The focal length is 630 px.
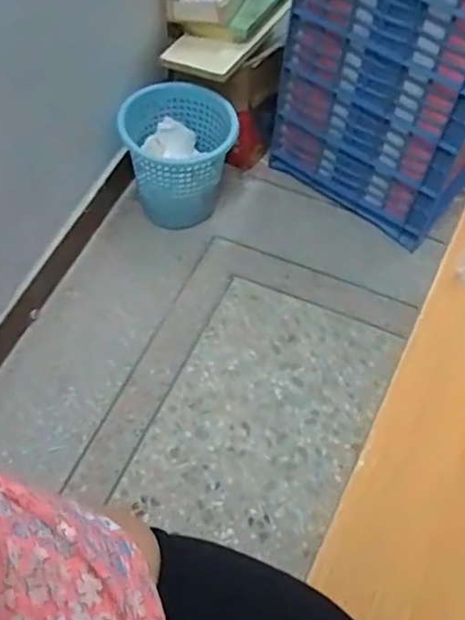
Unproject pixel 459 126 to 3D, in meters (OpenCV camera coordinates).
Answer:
(0.456, -0.367, 1.325)

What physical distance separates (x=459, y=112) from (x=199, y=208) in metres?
0.621

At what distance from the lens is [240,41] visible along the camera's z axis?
1.529 m

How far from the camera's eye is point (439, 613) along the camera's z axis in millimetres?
386

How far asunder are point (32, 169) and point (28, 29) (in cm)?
28.1

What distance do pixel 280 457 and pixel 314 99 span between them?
0.842 meters

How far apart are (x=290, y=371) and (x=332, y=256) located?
16.60 inches

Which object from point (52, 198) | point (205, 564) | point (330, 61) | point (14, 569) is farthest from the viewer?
point (330, 61)

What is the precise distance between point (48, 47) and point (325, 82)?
30.74 inches

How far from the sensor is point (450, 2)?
1.179m

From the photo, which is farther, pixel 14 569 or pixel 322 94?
pixel 322 94

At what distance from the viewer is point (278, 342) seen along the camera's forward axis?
1.415 m

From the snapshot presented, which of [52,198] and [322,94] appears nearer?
[52,198]

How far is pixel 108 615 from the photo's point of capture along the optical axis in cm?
18.5

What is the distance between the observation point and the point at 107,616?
18.4 cm

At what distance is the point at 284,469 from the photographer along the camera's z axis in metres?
1.278

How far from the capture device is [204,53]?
5.055 ft

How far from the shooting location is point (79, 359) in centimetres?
138.0

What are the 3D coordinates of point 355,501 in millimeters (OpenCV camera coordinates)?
(83, 130, 421)

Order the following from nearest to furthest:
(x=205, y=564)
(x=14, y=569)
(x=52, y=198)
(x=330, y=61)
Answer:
1. (x=14, y=569)
2. (x=205, y=564)
3. (x=52, y=198)
4. (x=330, y=61)

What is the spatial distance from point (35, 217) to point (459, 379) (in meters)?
0.946

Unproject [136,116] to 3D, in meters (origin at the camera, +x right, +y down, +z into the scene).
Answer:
(-0.224, -0.446, 1.513)

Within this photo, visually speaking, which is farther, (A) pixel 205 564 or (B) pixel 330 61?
(B) pixel 330 61
